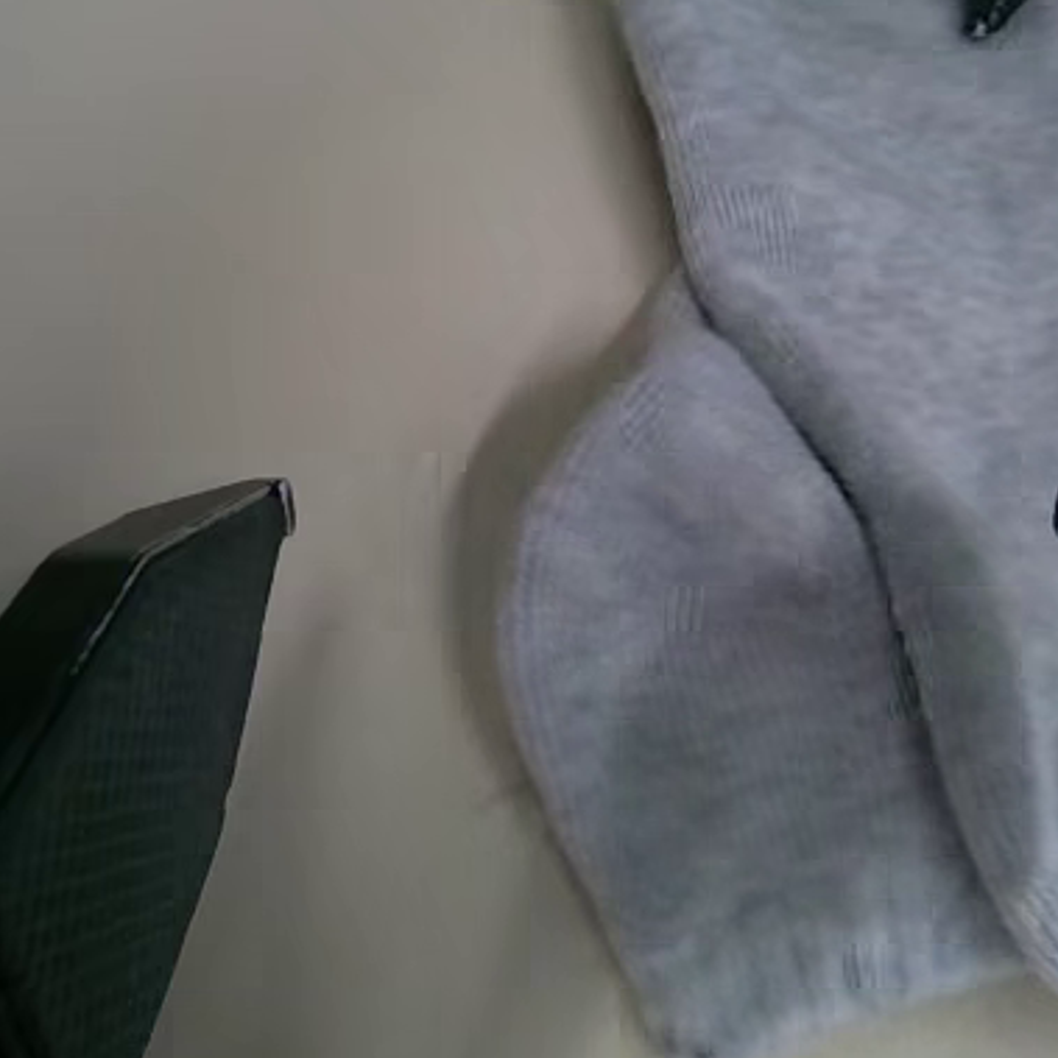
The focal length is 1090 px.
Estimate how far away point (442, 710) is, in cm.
11.8
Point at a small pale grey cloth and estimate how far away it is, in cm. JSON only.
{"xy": [933, 227], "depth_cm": 15.3}
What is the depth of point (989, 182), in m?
0.16
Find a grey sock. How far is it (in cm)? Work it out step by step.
Pixel: (710, 699)
Endpoints: (604, 407), (834, 1024)
Apparent size = √((834 - 604)² + (1024 - 407)²) = 658 px
True size ≈ 6.5 cm
Depth = focal length · true size / apparent size = 1090 · 6.5 / 658 = 10.8 cm
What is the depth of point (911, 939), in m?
0.10
